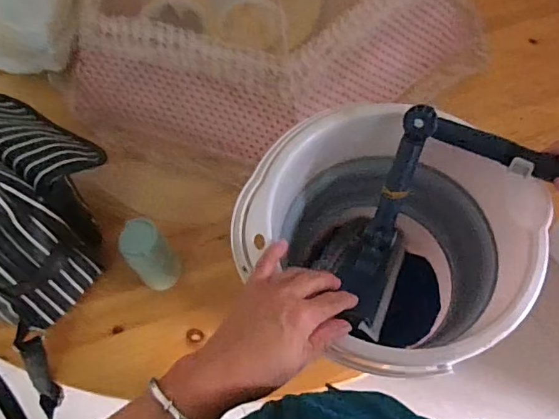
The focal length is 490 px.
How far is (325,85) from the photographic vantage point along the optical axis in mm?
708

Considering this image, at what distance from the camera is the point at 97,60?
0.731 m

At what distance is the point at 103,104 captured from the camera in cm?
76.1

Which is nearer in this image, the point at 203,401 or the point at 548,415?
the point at 203,401

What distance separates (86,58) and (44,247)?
32.2 centimetres

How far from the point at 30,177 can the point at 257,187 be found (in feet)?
0.822

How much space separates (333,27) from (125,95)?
0.326m

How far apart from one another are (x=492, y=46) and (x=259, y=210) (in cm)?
63.1

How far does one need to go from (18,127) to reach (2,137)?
0.022 meters

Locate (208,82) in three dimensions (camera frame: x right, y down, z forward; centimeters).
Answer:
(-10.2, -18.4, 70.9)

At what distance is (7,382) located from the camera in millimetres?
720

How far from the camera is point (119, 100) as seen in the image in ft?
2.474

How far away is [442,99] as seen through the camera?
79.9 cm

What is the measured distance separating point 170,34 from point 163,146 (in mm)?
172

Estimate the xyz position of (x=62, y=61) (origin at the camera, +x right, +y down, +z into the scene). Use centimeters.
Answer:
(-35.2, -24.1, 80.6)

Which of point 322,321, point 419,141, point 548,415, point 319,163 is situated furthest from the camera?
point 548,415

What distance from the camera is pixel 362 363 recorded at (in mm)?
399

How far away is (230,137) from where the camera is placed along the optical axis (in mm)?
739

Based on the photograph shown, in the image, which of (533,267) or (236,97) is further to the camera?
(236,97)

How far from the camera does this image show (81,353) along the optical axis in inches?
26.44

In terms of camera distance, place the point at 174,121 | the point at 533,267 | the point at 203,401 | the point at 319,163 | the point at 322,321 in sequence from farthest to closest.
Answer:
1. the point at 174,121
2. the point at 319,163
3. the point at 533,267
4. the point at 322,321
5. the point at 203,401

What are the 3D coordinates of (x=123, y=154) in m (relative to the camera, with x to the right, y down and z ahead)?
(-0.250, -0.088, 0.789)

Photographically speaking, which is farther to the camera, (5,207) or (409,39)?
(409,39)
